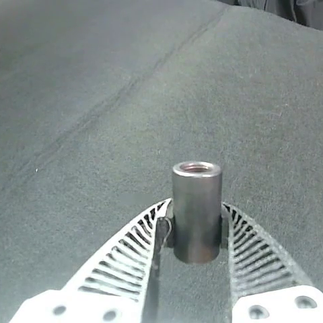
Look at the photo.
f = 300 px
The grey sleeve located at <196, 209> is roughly 1.9 cm across.
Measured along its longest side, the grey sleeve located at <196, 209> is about 4.1 cm.
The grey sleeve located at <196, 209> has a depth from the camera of 11.6 cm.
